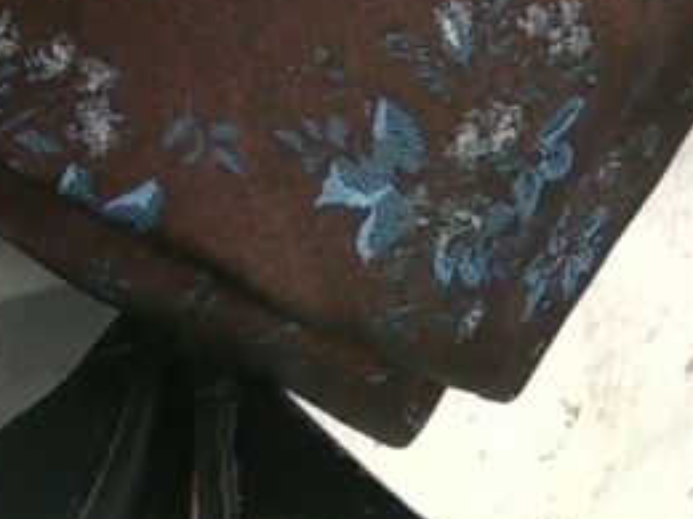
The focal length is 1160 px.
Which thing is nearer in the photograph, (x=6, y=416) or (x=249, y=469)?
(x=249, y=469)

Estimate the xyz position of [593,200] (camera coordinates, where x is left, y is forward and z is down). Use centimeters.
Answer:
(-2.4, 11.6, -0.6)

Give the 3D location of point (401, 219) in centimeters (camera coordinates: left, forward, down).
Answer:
(-0.4, 10.0, -0.3)

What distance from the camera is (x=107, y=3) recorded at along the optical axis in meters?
0.090

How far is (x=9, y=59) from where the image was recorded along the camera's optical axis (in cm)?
9.0

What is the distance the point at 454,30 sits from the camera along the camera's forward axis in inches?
3.83

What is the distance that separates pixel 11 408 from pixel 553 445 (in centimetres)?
14.2

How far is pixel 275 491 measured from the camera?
8.4cm

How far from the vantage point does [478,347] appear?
11.2 centimetres

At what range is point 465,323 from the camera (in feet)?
0.357

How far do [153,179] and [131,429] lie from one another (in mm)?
21

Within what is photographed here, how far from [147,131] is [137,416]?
0.083ft

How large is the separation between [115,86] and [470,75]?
0.030m

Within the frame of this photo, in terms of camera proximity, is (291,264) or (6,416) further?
(6,416)

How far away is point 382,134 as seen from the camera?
9.7cm

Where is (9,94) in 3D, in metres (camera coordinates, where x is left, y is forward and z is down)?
(0.027, 0.090, -0.013)

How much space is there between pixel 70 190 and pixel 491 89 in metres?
0.037

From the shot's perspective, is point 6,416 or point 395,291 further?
point 6,416

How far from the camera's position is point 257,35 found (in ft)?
0.302

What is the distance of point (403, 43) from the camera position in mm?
96

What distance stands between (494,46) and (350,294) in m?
0.024
